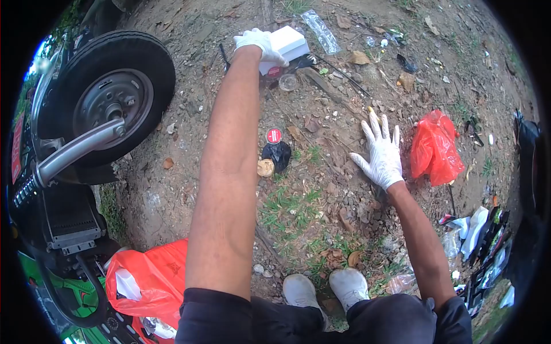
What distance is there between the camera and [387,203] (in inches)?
17.33

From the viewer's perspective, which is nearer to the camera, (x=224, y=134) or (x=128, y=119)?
(x=224, y=134)

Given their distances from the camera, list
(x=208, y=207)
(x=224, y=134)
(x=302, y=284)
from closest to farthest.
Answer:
(x=208, y=207)
(x=224, y=134)
(x=302, y=284)

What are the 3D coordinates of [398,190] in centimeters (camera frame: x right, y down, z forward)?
(29.1, 3.3, 35.6)

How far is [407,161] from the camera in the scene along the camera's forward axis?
41.0cm

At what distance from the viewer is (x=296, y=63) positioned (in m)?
0.432

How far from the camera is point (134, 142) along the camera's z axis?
1.843ft

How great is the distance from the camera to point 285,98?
46.1 cm

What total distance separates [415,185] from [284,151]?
0.408 m

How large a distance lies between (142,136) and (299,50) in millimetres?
691

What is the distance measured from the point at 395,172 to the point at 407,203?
0.314 feet

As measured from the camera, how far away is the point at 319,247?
0.500 meters

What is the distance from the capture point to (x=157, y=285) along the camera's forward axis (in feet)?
1.055

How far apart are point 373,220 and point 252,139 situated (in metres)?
0.421

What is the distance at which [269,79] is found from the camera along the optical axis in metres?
0.452

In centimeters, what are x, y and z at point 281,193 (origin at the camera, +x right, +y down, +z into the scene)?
(0.8, 4.7, 49.9)

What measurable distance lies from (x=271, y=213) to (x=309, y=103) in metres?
0.335

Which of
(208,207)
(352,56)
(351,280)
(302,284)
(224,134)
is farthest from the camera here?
(302,284)

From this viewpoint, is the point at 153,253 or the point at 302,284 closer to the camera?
the point at 153,253

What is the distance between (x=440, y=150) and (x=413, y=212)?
0.170 m

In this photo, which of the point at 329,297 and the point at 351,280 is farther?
the point at 329,297

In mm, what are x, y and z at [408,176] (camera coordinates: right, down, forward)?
(380, -1, 410)

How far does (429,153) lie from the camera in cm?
29.2
